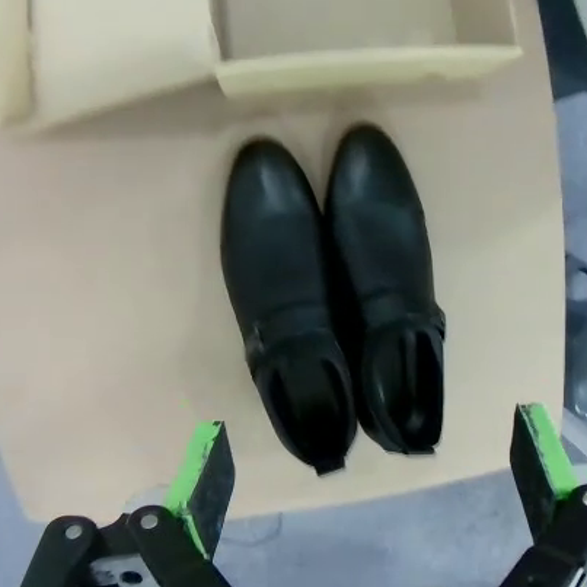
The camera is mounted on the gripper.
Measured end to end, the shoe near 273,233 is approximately 25.4 cm.
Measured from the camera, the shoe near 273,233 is 39.8 cm away.
